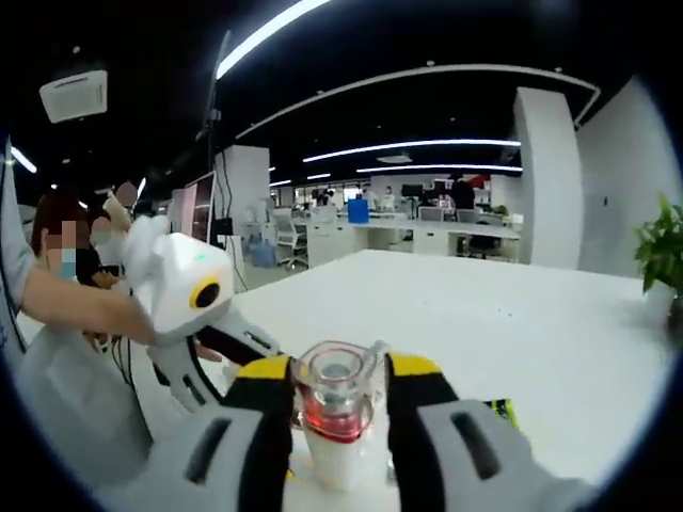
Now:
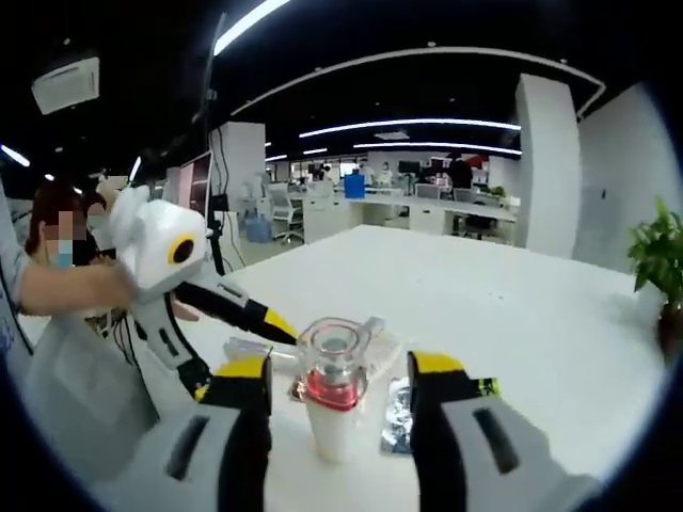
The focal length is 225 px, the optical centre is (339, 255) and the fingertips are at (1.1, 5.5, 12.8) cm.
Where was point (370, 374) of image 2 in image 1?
[376, 402]
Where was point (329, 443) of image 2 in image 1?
[331, 472]
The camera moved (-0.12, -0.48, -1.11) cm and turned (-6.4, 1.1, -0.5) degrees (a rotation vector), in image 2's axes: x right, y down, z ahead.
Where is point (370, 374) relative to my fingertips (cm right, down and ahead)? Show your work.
Same point in image 1: (376, 402)
Lens distortion: too large to triangulate
Depth ~ 24.5 cm
Right of the camera ~ 3.8 cm
Down from the camera ~ 14.7 cm
Offset = (right, down, depth) - fingertips = (3.8, 14.7, 24.5) - (1.1, 5.5, 12.8) = (2.7, 9.2, 11.7) cm
Between the fingers? no
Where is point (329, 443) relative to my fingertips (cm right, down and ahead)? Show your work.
Same point in image 1: (331, 472)
Lens distortion: too large to triangulate
Depth ~ 13.3 cm
Right of the camera ~ -0.8 cm
Down from the camera ~ 15.1 cm
Offset = (right, down, depth) - fingertips = (-0.8, 15.1, 13.3) - (1.1, 5.5, 12.8) = (-1.9, 9.6, 0.5) cm
Between the fingers? no
